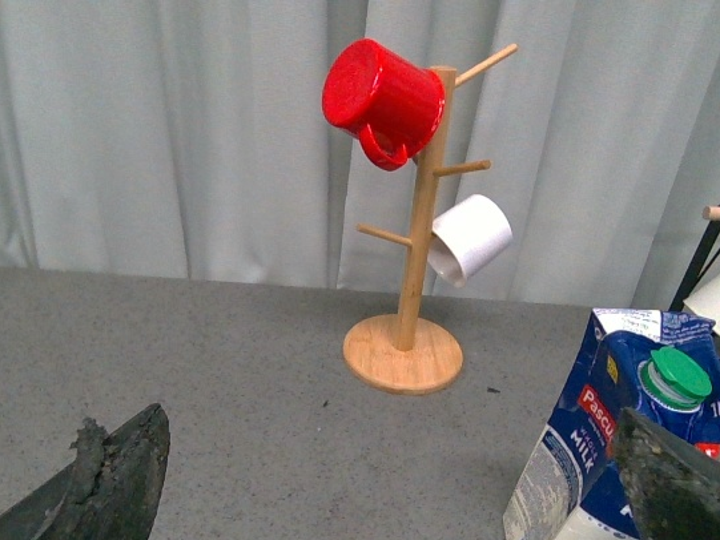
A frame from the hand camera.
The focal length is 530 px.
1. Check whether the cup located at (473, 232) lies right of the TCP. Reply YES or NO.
YES.
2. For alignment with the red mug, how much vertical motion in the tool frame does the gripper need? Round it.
Up 2 centimeters.
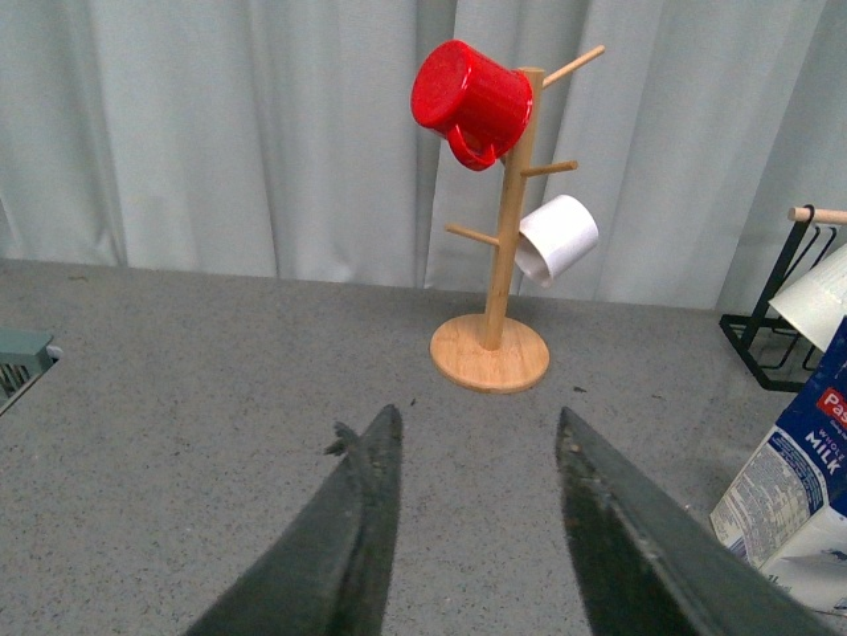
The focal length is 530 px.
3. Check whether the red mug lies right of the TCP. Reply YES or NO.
YES.
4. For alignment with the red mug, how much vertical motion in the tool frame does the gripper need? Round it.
Up 2 centimeters.
